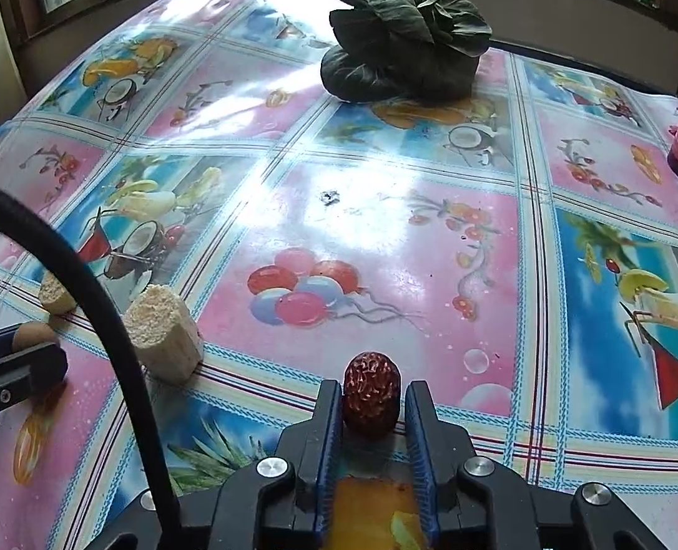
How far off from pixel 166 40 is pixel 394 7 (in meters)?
0.225

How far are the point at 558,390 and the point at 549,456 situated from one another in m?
0.026

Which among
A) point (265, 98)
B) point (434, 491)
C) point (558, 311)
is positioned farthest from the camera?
point (265, 98)

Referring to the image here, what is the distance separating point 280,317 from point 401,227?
0.237 ft

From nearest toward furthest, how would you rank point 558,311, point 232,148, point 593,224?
point 558,311 → point 593,224 → point 232,148

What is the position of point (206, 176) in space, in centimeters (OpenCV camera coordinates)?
(-8.1, -6.1, 22.0)

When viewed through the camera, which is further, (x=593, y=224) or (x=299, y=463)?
(x=593, y=224)

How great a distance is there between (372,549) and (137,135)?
1.033 feet

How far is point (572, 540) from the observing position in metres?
0.055

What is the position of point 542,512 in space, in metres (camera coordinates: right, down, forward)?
(0.042, 0.050, 0.061)

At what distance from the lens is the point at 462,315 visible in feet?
0.479

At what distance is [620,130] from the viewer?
0.838 ft

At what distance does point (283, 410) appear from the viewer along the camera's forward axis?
0.127m

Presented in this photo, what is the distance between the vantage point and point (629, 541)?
0.044 m

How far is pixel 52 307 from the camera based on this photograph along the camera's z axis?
15.4 centimetres

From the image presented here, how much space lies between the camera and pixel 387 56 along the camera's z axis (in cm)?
26.2

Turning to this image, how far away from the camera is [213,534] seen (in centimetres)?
5.6

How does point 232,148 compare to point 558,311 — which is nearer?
point 558,311

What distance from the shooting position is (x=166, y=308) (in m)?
0.124

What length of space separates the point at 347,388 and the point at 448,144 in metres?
0.175

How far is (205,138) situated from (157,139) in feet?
0.153

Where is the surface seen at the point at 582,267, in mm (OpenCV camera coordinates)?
(116, -5, 158)

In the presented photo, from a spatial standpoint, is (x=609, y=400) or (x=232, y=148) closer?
(x=609, y=400)
